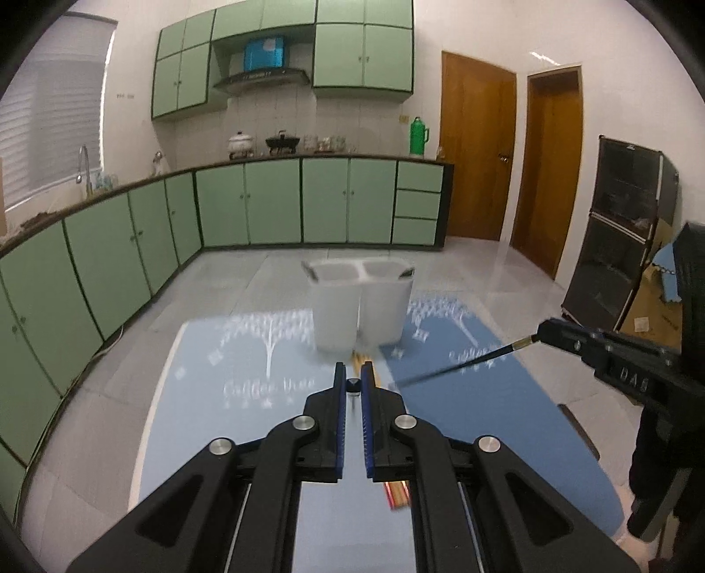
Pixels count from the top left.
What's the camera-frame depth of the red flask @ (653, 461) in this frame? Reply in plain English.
I can't spot any red flask.
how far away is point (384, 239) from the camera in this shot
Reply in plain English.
Along the camera's viewing axis, point (384, 239) is 2.20 m out.
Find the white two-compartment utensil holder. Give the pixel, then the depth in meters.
(360, 303), 0.39 m
